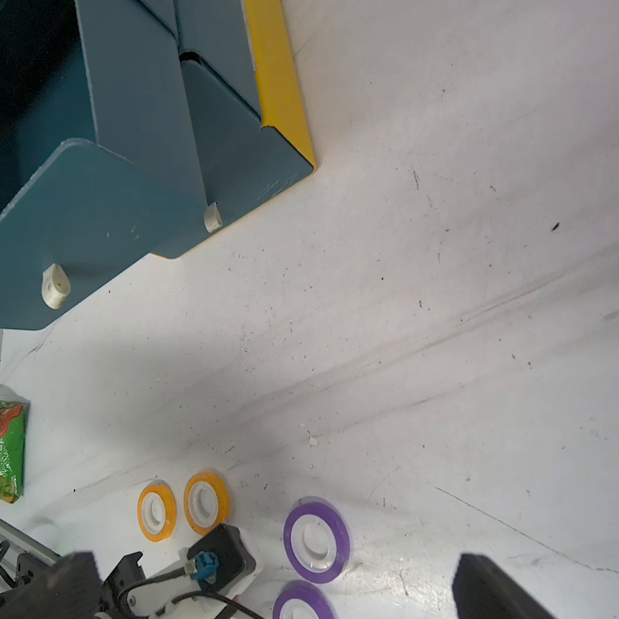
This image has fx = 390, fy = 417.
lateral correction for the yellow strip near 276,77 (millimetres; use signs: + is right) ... -4
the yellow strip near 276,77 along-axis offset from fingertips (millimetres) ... 298
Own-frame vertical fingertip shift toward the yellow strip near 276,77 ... up
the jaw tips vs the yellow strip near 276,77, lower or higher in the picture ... lower
